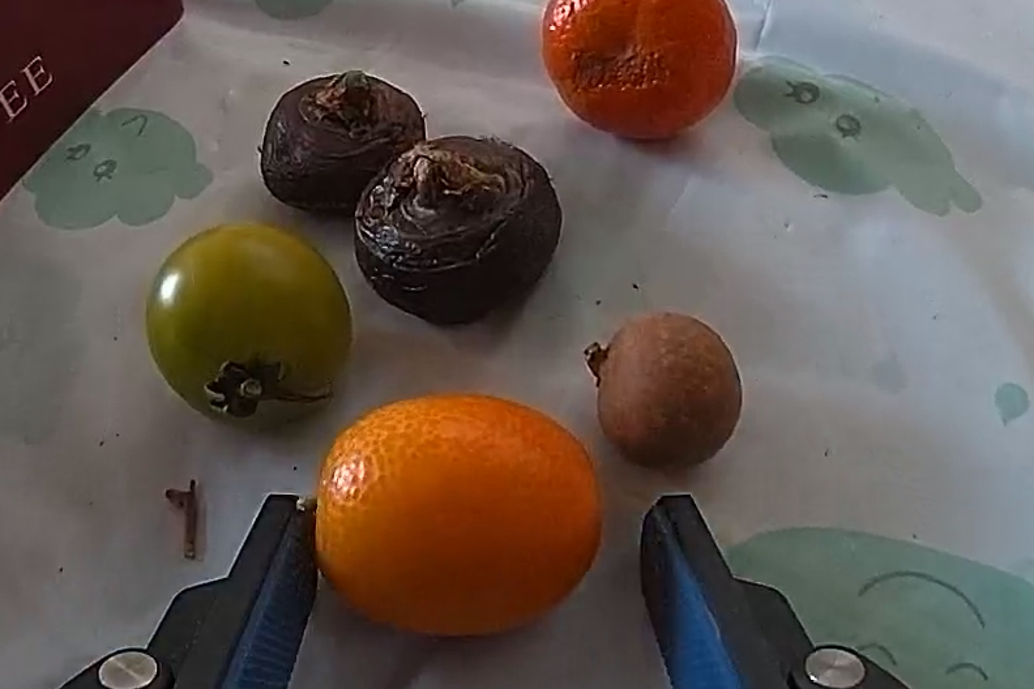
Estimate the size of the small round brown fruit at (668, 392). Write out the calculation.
Actual size ~ 2.5 cm
Edge pixels: (651, 313), (685, 468)
Size in pixels = sqrt((685 - 651)**2 + (468 - 313)**2) = 159 px
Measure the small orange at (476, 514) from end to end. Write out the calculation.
Actual size ~ 3.9 cm
Edge pixels: (316, 514), (601, 514)
Size in pixels = 601 - 316 = 285 px
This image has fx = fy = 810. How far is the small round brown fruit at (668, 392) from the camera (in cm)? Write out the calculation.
Depth = focal length * actual size / size in pixels = 810 * 2.5 / 159 = 12.7 cm
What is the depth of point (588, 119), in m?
0.174
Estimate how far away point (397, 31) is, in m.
0.212
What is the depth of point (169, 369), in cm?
12.8
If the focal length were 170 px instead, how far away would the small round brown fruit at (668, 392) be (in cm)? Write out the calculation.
Depth = focal length * actual size / size in pixels = 170 * 2.5 / 159 = 2.7 cm
